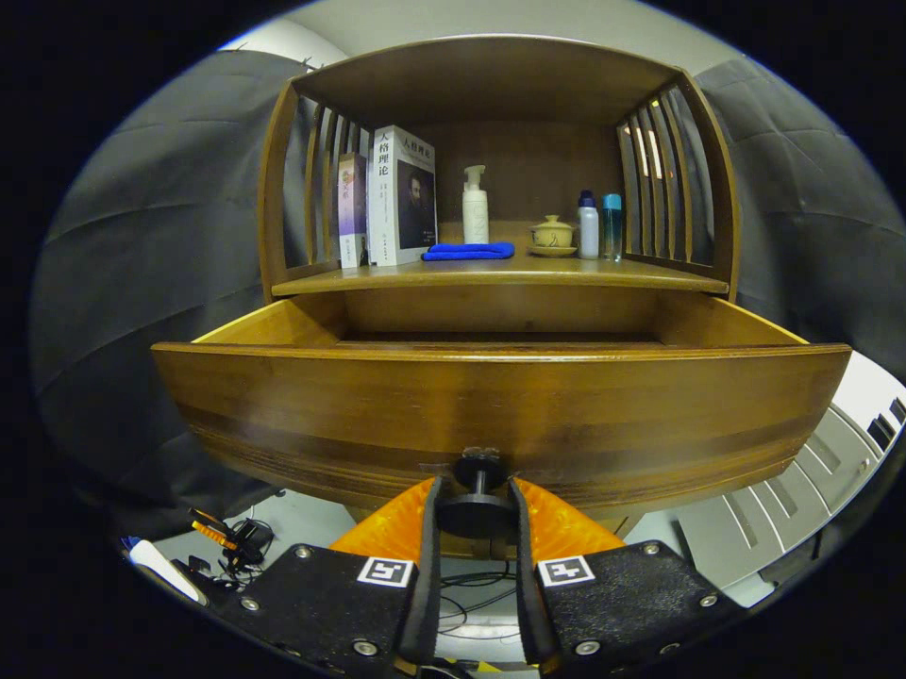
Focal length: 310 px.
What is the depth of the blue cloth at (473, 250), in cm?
49.9
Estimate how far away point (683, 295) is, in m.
0.327
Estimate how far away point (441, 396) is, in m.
0.133
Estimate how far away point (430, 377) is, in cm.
13.0
